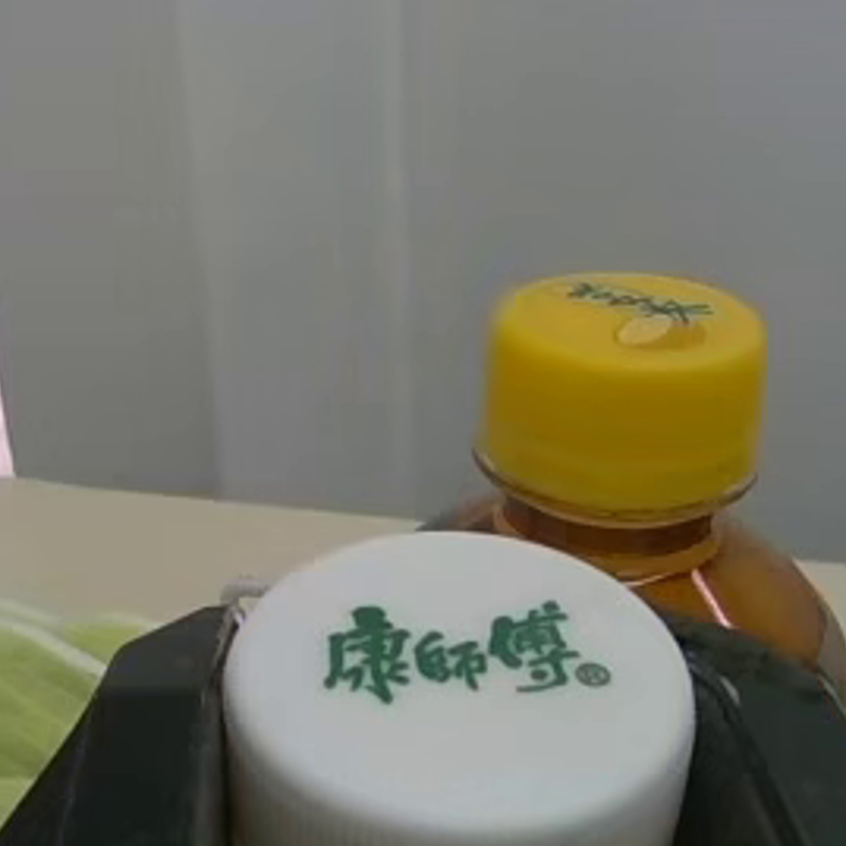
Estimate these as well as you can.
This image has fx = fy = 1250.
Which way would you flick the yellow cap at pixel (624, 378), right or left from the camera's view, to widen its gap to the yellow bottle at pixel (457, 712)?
right

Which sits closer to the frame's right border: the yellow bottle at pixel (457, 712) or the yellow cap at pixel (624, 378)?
the yellow cap

